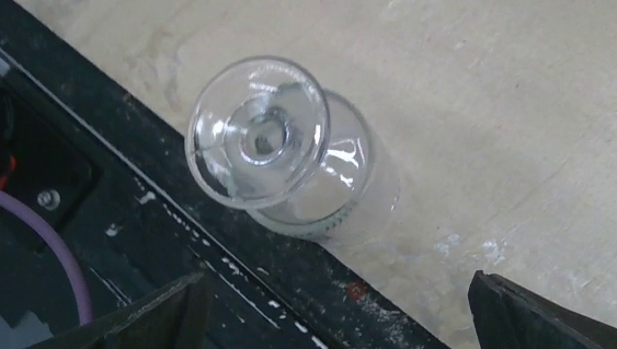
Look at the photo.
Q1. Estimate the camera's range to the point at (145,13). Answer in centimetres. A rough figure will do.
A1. 35 cm from the camera.

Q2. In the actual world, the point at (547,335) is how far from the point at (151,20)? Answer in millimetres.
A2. About 332 mm, straight-line.

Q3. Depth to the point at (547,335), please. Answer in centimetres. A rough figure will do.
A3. Estimated at 9 cm.

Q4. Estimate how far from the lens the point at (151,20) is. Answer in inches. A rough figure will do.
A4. Close to 14 in.

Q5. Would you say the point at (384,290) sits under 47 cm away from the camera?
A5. yes

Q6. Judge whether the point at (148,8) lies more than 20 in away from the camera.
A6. no

